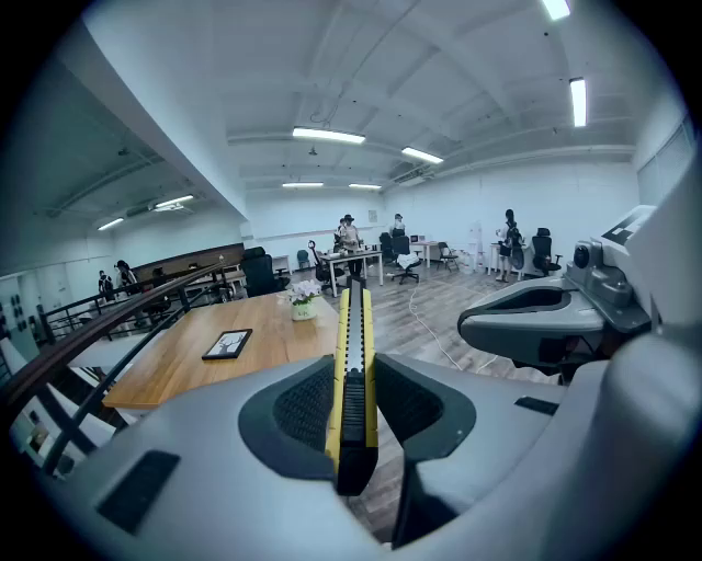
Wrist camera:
How far is it from the spot at pixel column 468, row 251 over to the utility knife located at column 353, row 374, in feet? A rough figure will do. Digits only. 17
what is distance of the spot at pixel column 236, row 174 to the camera
I need it in feet. A rough figure will do. Digits only. 11
How far does the spot at pixel column 434, row 171 lie from the point of view of this shot, in feet? A rough figure will do. Digits only. 14
How far back from the lens is the spot at pixel column 471, row 362, in feet? A rough figure will do. Digits only. 4
